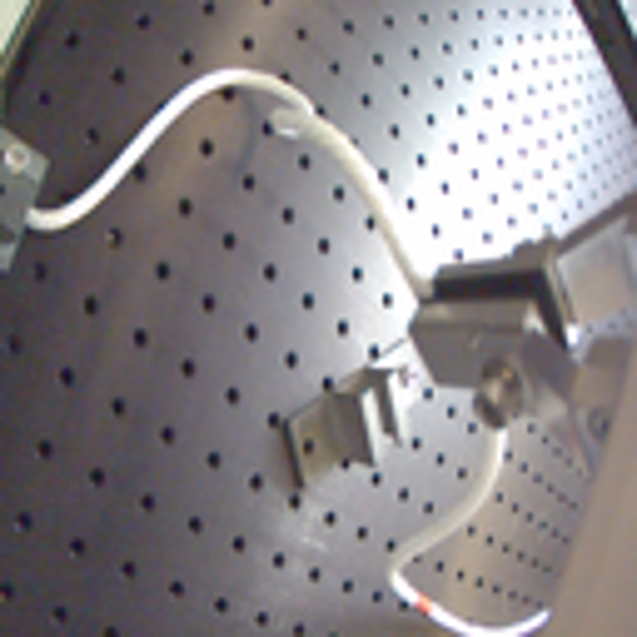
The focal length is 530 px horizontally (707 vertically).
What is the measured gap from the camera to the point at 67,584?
0.194 m

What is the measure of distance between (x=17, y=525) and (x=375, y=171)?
230 millimetres

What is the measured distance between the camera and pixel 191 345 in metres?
0.231

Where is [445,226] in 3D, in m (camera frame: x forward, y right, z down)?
(0.331, 0.079, -0.047)

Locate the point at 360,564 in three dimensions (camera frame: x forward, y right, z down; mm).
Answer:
(288, 22, 105)

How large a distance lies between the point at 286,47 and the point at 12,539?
220 mm

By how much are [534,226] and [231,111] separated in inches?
10.47

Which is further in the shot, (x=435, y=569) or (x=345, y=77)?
(x=435, y=569)

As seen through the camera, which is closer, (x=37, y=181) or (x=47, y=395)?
(x=37, y=181)

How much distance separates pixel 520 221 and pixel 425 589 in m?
0.218

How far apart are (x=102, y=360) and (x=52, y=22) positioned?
0.113 m

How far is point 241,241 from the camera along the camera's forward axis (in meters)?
0.246

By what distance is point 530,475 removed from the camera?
39.4 cm

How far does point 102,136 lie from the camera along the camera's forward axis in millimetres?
206

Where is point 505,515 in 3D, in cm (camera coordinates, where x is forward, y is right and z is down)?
(37.4, 13.9, 11.1)

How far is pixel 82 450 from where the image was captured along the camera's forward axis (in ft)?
0.658

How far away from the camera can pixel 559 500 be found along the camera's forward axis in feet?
1.401

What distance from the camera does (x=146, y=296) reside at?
218 millimetres

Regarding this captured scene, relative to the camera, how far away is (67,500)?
0.643ft

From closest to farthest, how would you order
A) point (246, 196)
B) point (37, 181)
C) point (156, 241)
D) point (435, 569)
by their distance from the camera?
point (37, 181), point (156, 241), point (246, 196), point (435, 569)

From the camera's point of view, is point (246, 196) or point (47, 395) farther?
point (246, 196)

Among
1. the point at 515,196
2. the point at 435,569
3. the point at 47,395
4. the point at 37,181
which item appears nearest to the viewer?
the point at 37,181

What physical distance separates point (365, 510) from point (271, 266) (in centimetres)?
11.7
